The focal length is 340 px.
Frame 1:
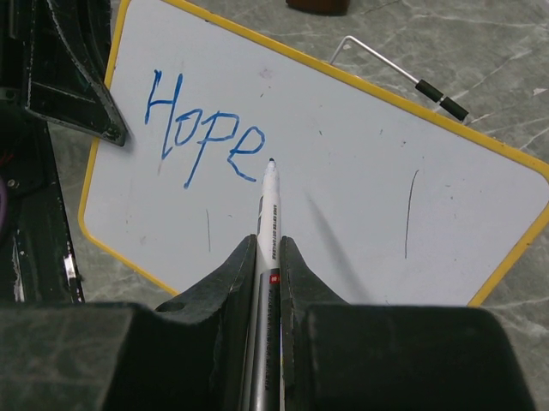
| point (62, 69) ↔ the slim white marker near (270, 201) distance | 21.0 cm |
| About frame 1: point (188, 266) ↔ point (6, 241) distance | 30.5 cm |
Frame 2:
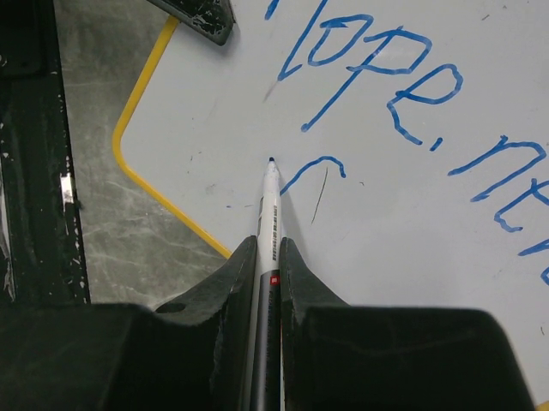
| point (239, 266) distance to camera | 11.0 cm |
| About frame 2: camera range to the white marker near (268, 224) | 13.9 cm |
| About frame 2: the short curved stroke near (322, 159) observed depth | 17.5 cm |
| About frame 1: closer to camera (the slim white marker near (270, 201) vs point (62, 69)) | the slim white marker near (270, 201) |
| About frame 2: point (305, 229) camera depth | 18.9 cm |
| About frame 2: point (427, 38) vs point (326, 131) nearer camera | point (427, 38) |
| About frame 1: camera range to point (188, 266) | 26.6 cm |
